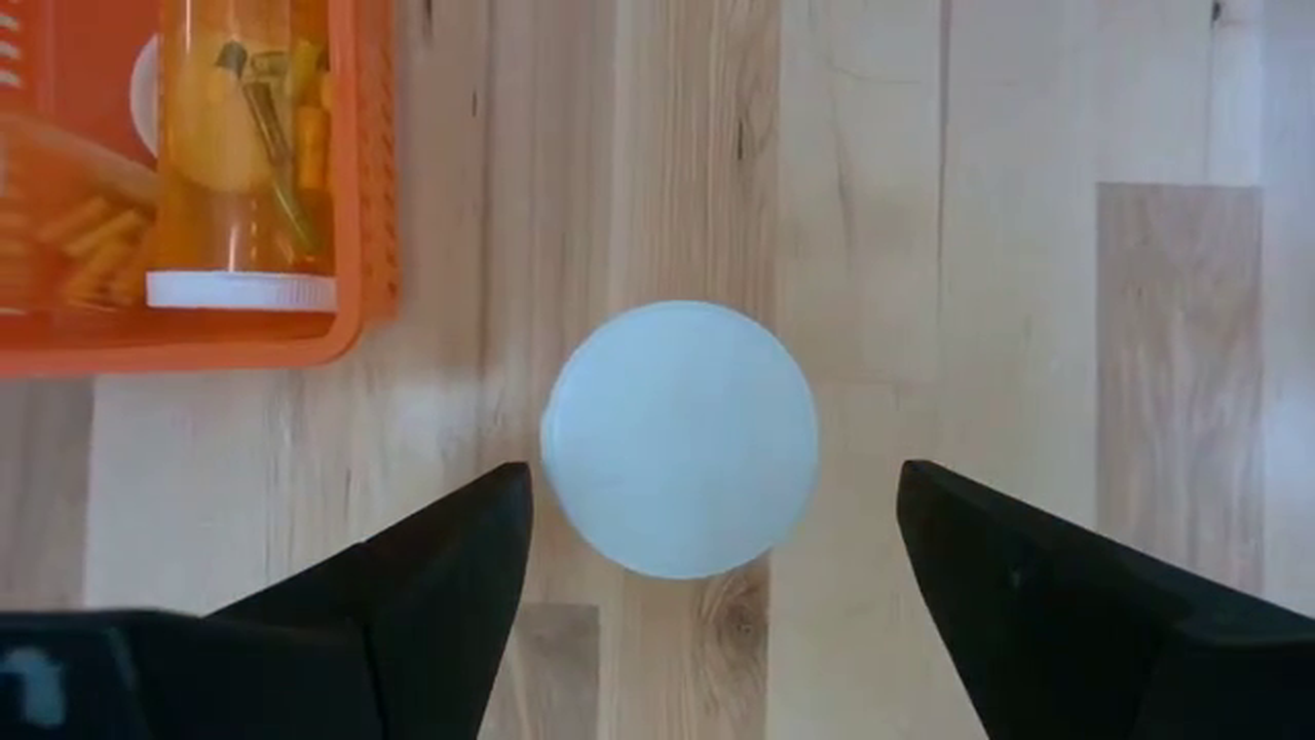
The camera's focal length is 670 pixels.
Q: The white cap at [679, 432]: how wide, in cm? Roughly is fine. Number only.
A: 4
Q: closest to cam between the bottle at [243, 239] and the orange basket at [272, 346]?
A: orange basket
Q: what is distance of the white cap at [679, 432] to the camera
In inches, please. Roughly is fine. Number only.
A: 4
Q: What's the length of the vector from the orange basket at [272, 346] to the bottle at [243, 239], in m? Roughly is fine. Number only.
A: 0.04
